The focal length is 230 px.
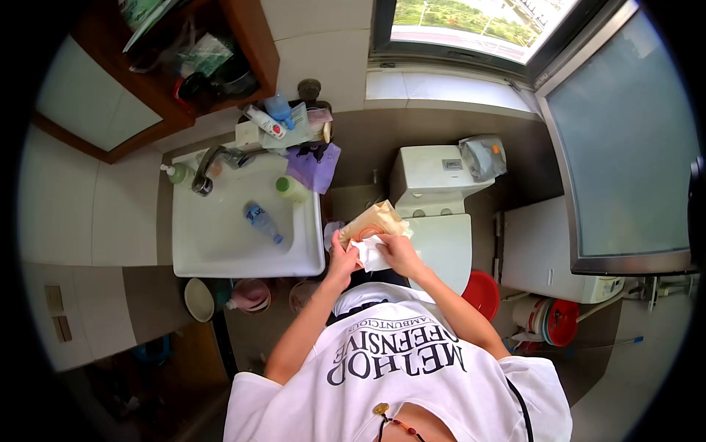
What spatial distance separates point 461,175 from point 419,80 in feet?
1.319

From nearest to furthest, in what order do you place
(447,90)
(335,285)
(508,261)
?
1. (335,285)
2. (447,90)
3. (508,261)

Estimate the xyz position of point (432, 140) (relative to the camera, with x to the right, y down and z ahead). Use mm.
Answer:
(302, -315, 900)

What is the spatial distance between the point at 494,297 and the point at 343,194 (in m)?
1.203

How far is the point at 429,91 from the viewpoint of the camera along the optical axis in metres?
0.587

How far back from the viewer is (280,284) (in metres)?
1.293

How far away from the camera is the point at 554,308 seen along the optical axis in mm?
954

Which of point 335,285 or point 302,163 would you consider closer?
point 335,285

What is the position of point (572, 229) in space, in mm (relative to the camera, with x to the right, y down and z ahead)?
(685, 49, 493)

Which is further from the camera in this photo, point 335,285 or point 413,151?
point 413,151

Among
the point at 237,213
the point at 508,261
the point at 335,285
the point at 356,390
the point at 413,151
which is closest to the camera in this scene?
the point at 356,390

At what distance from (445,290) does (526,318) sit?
56.81 inches

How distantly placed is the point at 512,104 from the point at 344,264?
0.752 meters

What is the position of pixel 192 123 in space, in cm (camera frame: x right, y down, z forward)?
(-33.6, -18.0, 32.6)

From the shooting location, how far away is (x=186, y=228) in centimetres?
66.8

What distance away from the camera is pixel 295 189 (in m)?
0.609

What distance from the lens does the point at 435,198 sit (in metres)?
1.098

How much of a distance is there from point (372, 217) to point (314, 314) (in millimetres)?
254

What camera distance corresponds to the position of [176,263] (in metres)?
0.619

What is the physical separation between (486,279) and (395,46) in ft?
4.459

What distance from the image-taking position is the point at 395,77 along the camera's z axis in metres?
0.589

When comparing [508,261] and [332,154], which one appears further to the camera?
[508,261]

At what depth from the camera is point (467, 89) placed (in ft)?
1.949
